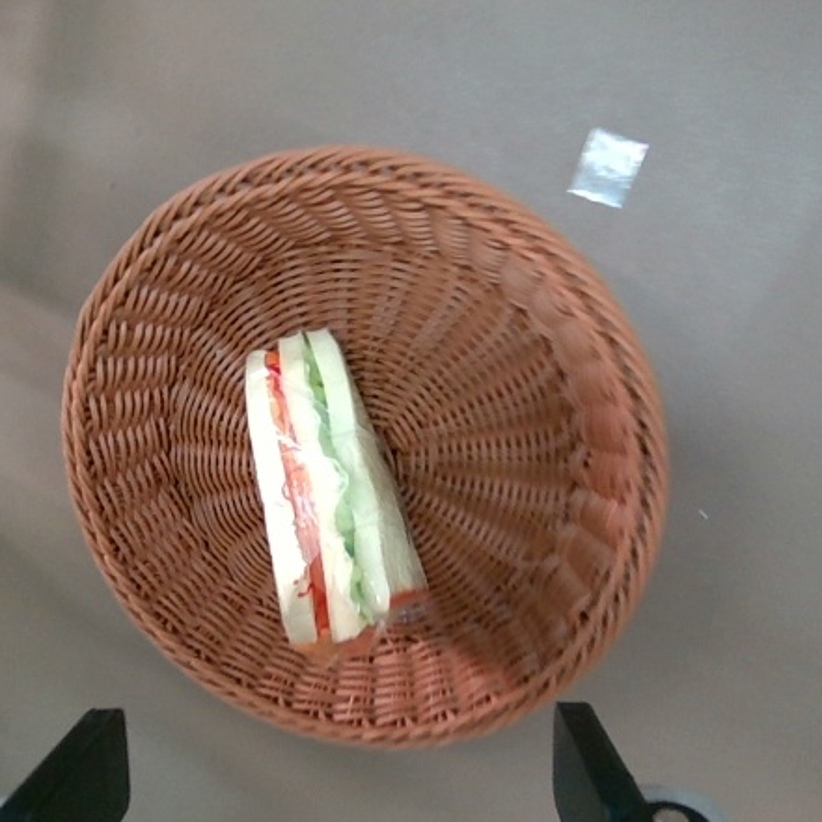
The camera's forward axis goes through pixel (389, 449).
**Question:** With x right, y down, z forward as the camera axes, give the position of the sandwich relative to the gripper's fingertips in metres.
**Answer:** (-0.014, -0.032, 0.139)

